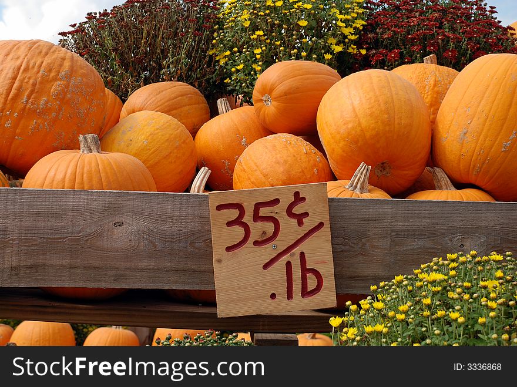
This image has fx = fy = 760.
[request] the small pumpkin at (x=376, y=129) broader than 1.9 feet
[reply] No.
[request] is the wooden plank at (x=272, y=250) thinner than 1 foot across
[reply] Yes.
[request] How wide must the gripper open to fit around the pumpkin at (x=89, y=178), in feet?
[reply] Approximately 0.9 feet.
